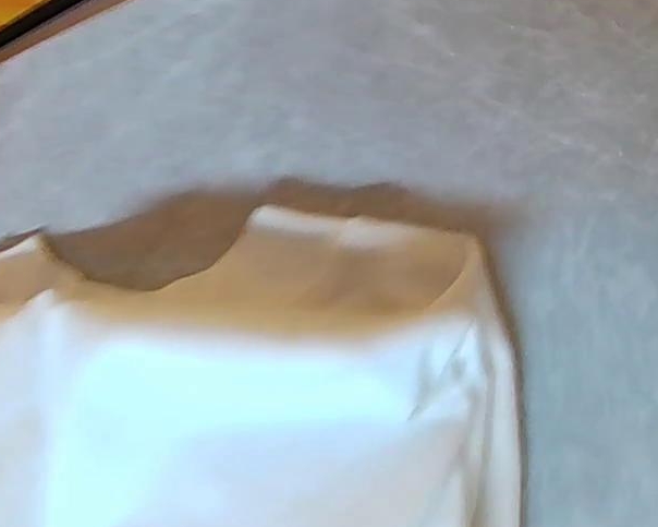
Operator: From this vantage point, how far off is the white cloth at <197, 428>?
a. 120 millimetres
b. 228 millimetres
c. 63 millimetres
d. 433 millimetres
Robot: b
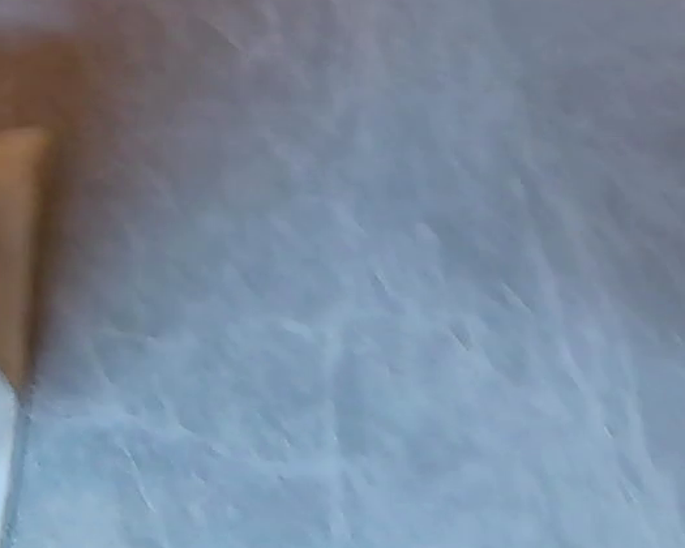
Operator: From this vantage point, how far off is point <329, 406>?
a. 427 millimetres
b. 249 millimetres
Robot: b
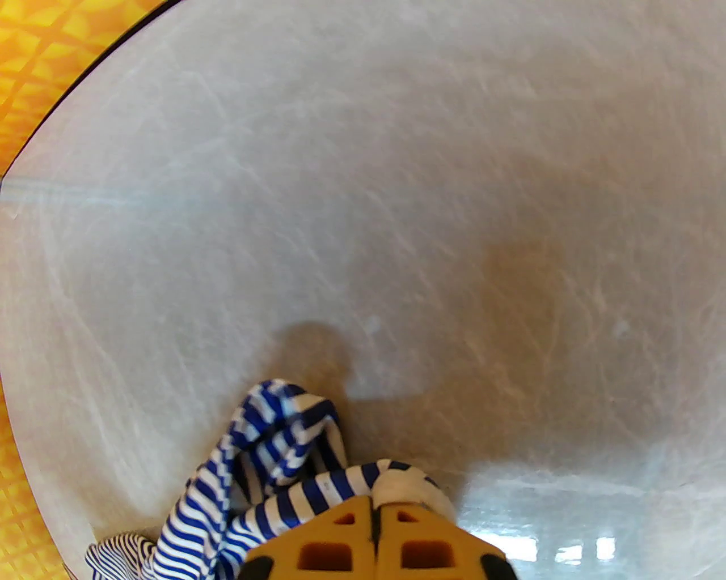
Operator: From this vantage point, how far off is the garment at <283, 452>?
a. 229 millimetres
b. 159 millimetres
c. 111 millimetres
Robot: c
